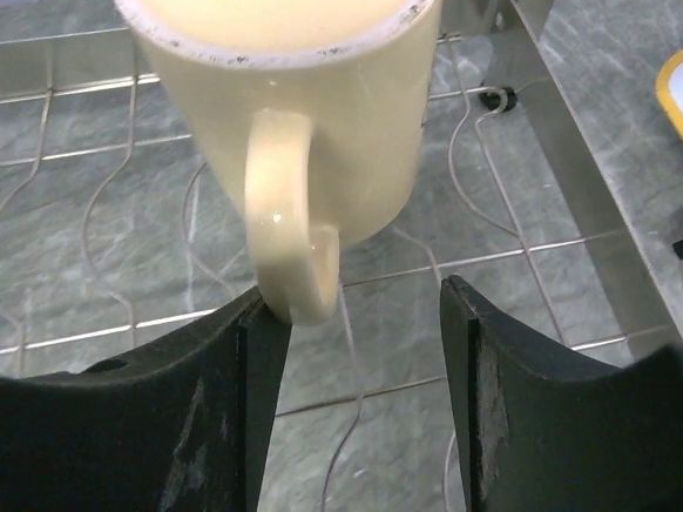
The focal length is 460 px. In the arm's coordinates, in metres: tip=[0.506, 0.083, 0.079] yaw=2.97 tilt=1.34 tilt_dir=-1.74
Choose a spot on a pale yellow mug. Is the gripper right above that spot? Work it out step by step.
Pale yellow mug: pixel (283, 100)
Where the gripper would land: (379, 331)
Error right in the picture: about -0.018 m
Error up in the picture: about 0.018 m
Picture right, in the arm's axes = (cos(yaw), sin(yaw)) = (cos(2.97), sin(2.97)) = (-0.985, 0.171)
Picture up, in the arm's axes = (-sin(yaw), cos(yaw)) = (-0.171, -0.985)
Move = error right * picture right + error up * picture up = -0.018 * (-0.985, 0.171) + 0.018 * (-0.171, -0.985) = (0.015, -0.021) m
Goal = tip + move = (0.506, 0.083) + (0.015, -0.021) = (0.521, 0.062) m
Length of the move = sqrt(0.015^2 + (-0.021)^2) = 0.026 m
Lined up (within 0.02 m)? 0.026 >= 0.02, so no
